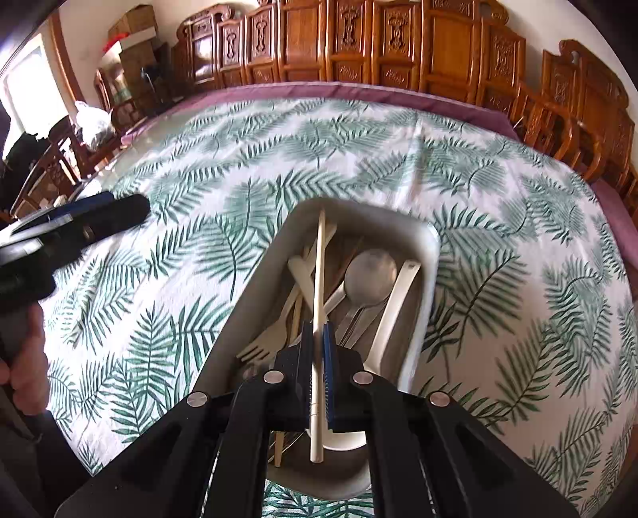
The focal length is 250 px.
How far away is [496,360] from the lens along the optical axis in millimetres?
161

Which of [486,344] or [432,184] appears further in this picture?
[432,184]

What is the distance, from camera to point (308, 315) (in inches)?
7.82

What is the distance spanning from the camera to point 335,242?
22.8 centimetres

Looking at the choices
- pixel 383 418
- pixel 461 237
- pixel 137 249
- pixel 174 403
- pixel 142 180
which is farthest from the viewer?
pixel 142 180

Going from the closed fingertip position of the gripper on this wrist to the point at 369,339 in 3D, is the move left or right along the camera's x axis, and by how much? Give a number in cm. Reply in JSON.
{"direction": "right", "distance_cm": 4.0}

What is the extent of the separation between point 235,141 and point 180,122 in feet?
1.19

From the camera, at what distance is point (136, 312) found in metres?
0.22

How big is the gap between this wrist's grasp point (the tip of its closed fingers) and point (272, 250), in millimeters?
81

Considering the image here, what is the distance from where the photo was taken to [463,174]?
11.52 inches

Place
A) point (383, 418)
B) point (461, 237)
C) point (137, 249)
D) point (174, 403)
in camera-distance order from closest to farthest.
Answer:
point (383, 418), point (174, 403), point (461, 237), point (137, 249)

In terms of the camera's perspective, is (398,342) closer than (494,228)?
Yes

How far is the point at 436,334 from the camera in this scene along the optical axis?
0.18 meters

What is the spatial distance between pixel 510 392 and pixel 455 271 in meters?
0.13

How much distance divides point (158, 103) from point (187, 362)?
5.733 feet

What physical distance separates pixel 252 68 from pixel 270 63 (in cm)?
12.2

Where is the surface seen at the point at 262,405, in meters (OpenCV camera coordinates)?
(-0.017, 0.042, 0.066)

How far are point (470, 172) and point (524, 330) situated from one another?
0.789ft

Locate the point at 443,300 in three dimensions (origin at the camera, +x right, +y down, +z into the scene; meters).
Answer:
(0.113, 0.028, 0.199)

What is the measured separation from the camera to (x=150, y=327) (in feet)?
0.69

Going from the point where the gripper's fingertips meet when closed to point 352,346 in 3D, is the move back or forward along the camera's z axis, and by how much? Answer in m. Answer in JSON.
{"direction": "forward", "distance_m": 0.055}

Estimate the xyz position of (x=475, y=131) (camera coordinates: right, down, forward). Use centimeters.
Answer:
(32.8, -28.5, 37.2)

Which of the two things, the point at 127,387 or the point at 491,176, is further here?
the point at 491,176

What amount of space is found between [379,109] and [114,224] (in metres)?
0.52

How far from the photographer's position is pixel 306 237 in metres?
0.22

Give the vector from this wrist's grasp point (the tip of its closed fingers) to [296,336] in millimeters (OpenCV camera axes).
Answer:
(-18, 17, 62)

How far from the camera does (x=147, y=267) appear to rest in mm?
253
